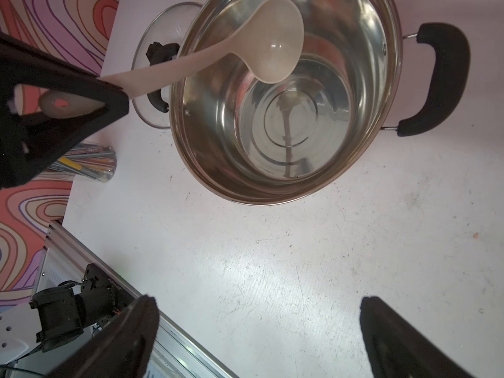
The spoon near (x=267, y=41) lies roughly 29.5cm from the fingertips.
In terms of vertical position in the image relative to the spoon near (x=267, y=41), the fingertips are further down.
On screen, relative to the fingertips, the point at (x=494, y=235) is higher.
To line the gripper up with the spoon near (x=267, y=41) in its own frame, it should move 0.4cm right and 12.5cm up.
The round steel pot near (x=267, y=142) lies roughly 28.7cm from the fingertips.
